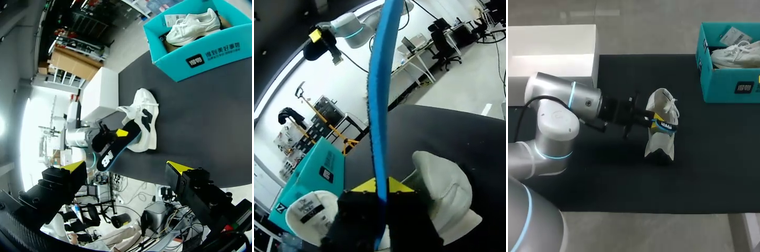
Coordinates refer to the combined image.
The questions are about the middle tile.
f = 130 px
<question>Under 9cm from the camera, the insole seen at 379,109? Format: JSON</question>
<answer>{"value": true}</answer>
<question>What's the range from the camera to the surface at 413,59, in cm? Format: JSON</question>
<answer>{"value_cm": 285}</answer>
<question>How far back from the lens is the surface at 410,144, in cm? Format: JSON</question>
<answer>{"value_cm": 34}</answer>
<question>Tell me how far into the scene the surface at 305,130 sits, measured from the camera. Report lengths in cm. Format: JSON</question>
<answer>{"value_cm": 244}</answer>
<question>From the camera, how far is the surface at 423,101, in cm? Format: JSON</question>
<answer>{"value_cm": 243}</answer>
